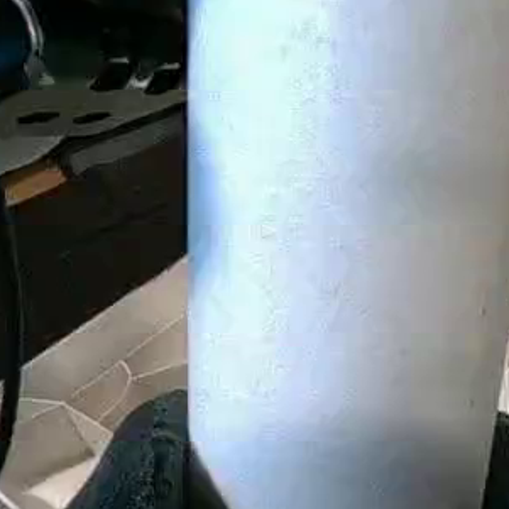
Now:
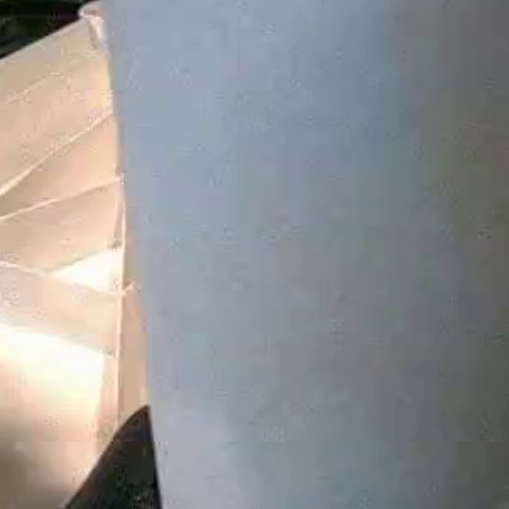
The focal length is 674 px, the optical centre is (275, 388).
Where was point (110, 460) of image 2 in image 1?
on the gripper
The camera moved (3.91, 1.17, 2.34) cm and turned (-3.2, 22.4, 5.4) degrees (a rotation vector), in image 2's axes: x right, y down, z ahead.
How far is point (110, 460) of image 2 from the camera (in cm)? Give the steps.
Match in image 1: it moves with the camera, so can't triangulate
Depth by eye ≈ 8.2 cm
